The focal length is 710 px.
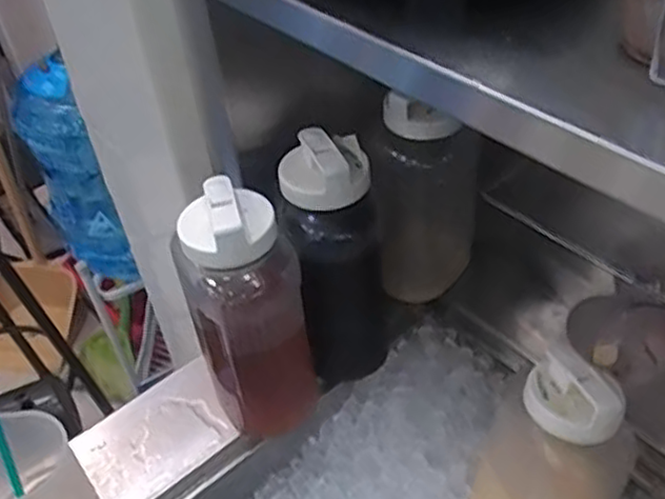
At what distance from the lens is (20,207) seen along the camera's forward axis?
2094mm

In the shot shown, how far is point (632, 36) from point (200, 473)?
1.888 feet

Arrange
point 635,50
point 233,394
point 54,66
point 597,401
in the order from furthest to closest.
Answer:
point 54,66 > point 233,394 > point 597,401 > point 635,50

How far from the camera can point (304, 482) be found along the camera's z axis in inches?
32.46

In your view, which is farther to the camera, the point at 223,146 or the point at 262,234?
the point at 223,146

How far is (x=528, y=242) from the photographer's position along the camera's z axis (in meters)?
0.887

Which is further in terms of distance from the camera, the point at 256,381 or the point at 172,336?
the point at 172,336

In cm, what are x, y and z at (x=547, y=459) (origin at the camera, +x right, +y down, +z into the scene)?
(19.3, 18.8, 63.9)

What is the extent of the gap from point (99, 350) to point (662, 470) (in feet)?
4.492

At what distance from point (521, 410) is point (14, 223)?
1842mm

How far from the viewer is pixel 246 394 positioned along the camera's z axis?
73.8 cm

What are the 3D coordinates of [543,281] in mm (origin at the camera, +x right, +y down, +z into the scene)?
(269, 41, 908)

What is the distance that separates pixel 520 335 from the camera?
91.3cm

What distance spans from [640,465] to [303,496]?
36.4 cm

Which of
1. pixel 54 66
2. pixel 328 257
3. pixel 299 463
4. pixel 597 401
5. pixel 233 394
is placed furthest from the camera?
pixel 54 66

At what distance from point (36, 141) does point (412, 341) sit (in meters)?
0.640

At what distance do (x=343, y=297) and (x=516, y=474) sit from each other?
0.246 metres

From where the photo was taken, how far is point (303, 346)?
2.437ft

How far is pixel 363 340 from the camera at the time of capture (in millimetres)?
817

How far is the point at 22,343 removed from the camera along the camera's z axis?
1551mm

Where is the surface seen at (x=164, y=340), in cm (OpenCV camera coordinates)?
(-35.3, 19.2, 150.1)

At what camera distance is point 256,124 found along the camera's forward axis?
2.373 ft

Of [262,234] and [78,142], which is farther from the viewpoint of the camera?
[78,142]
